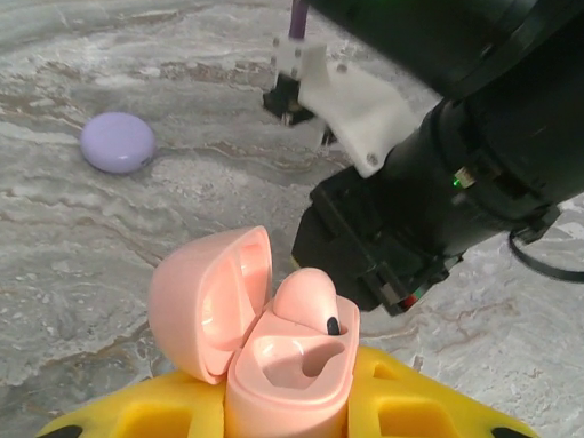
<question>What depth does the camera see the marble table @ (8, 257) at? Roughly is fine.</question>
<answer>About 25 centimeters.</answer>
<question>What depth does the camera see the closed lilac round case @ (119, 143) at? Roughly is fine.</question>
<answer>About 30 centimeters.</answer>
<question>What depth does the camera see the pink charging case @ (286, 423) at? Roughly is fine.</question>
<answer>About 7 centimeters.</answer>
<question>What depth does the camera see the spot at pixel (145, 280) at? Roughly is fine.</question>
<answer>About 27 centimeters.</answer>
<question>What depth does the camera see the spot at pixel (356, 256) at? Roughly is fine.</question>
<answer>About 19 centimeters.</answer>
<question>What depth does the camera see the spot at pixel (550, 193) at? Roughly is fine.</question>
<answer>About 16 centimeters.</answer>
